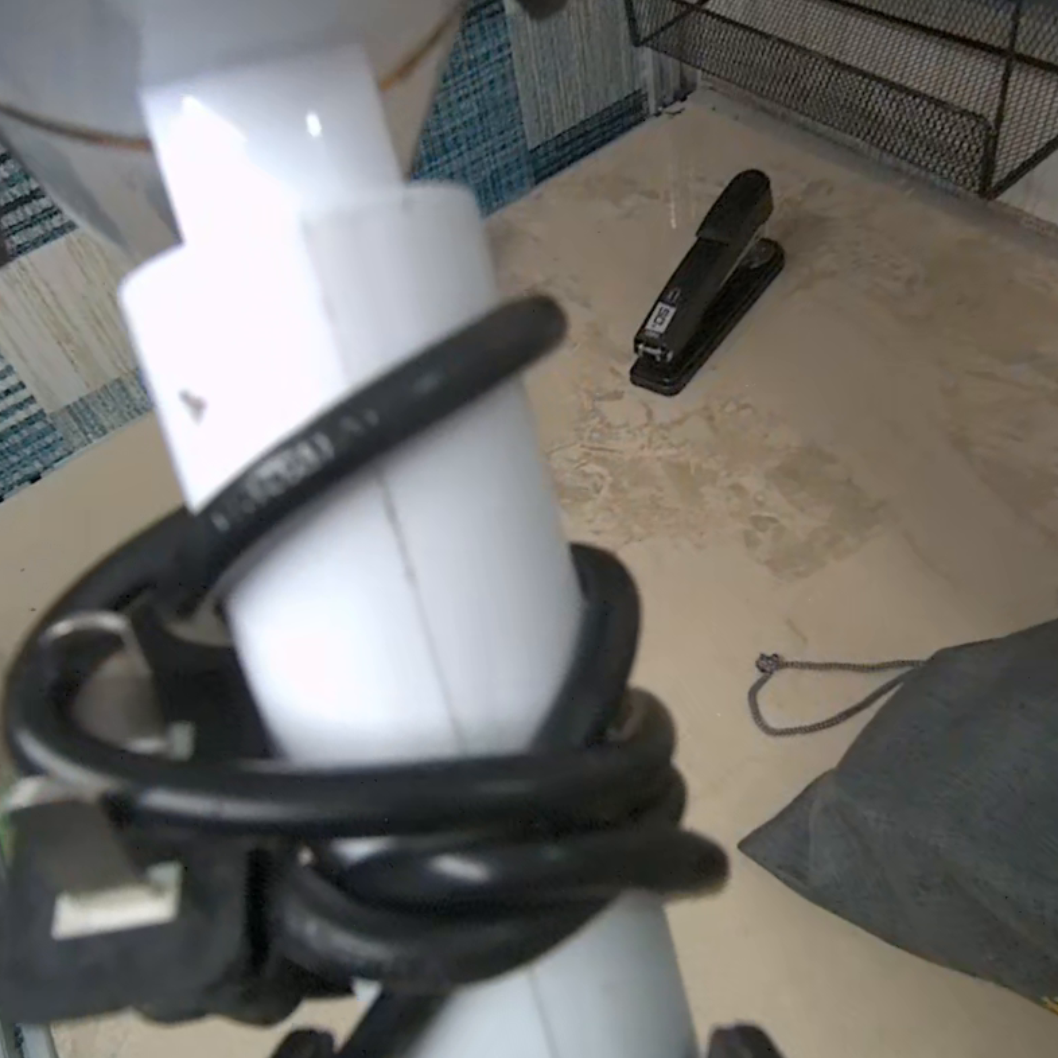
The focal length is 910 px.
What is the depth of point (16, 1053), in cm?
42.0
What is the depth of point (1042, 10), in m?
0.558
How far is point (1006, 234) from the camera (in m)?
0.624
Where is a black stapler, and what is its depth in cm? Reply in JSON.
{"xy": [732, 264], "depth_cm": 60.2}
